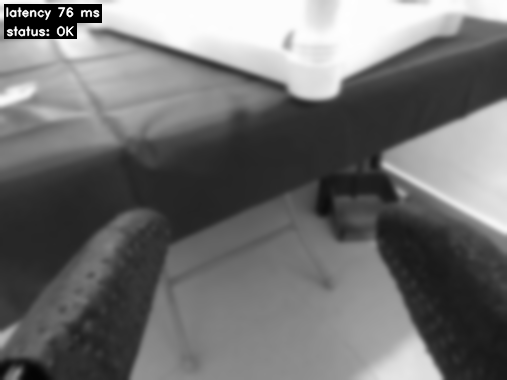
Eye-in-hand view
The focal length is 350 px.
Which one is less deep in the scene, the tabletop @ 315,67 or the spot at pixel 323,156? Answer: The tabletop @ 315,67
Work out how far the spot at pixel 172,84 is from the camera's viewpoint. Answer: Approx. 34.6 centimeters
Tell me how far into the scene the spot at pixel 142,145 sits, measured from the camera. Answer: Approx. 25.7 centimeters
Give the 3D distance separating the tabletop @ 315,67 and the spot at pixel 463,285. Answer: Approx. 27.0 centimeters
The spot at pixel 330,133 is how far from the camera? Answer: Approx. 34.8 centimeters
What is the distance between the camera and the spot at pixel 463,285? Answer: Approx. 6.7 centimeters
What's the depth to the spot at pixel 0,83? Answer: Approx. 36.1 centimeters
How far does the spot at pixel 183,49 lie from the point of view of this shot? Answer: Approx. 45.0 centimeters
